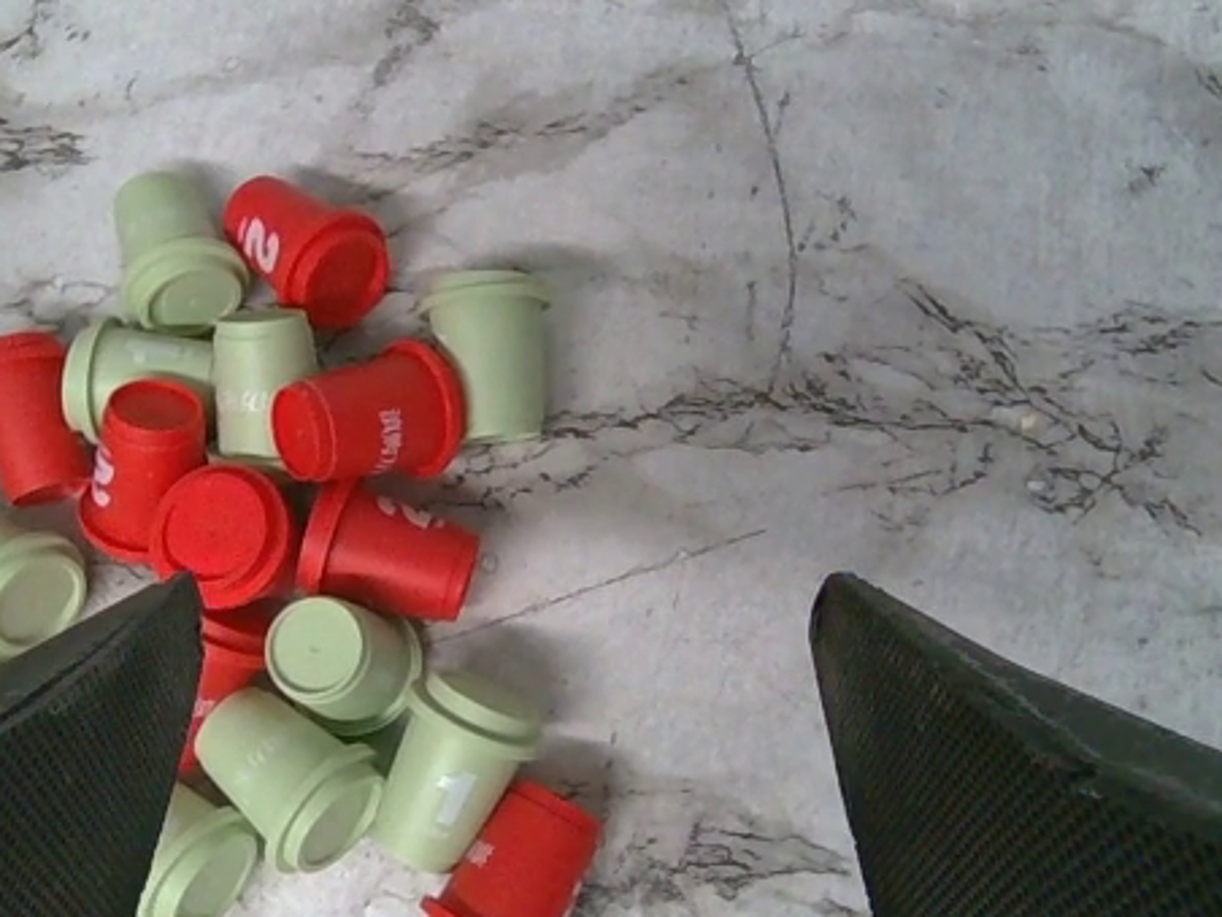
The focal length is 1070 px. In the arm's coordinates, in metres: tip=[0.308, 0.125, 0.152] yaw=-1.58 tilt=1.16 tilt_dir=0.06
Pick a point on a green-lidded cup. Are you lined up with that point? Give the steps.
Green-lidded cup: at (14, 585)
Spot straight below the gripper: (581, 696)
Gap right in the image ≈ -0.146 m
Gap up in the image ≈ 0.028 m
Image right, in the arm's axes = (cos(yaw), sin(yaw)) = (cos(-1.58), sin(-1.58)) = (-0.009, -1.000)
Image up, in the arm's axes = (-sin(yaw), cos(yaw)) = (1.000, -0.009)
Move = gap right × image right + gap up × image up = -0.146 × (-0.009, -1.000) + 0.028 × (1.000, -0.009) = (0.029, 0.146) m
New position = tip + move = (0.308, 0.125) + (0.029, 0.146) = (0.337, 0.271) m
Distance to move = √(0.029² + 0.146²) = 0.149 m
Lined up (within 0.02 m)? 0.149 ≥ 0.02, so no
